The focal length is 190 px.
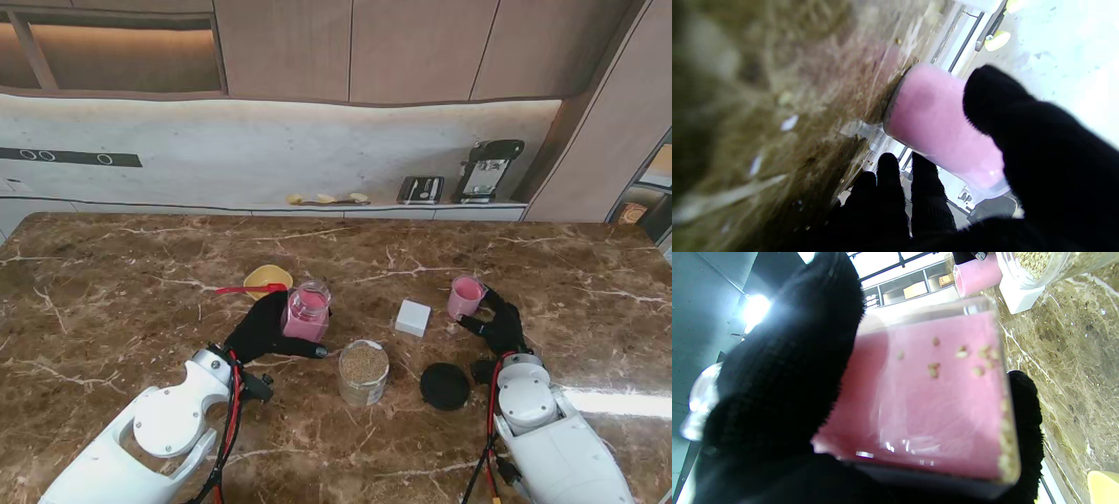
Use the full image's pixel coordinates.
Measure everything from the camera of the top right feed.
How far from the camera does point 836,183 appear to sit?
0.107 m

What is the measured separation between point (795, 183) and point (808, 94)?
0.033 metres

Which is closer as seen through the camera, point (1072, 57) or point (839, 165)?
point (839, 165)

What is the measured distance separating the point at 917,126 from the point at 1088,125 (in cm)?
39.2

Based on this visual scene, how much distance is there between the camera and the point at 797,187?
0.210 ft

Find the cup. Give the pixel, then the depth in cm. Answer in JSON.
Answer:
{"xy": [937, 126], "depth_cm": 10.9}

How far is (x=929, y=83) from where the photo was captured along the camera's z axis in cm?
11.1

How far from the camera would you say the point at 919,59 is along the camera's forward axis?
137 mm

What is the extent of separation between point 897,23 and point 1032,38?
0.432 m

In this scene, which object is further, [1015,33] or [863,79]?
[1015,33]

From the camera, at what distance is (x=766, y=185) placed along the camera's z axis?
4.7 cm

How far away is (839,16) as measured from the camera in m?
0.040

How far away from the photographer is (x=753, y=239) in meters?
0.055

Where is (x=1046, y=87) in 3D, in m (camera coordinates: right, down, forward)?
(0.294, -0.070, 0.352)

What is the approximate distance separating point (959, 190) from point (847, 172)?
0.345 metres

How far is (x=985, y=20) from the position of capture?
1.299 ft

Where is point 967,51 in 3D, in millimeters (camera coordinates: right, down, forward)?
(168, -159, 409)

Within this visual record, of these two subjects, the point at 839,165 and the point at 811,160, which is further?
the point at 839,165
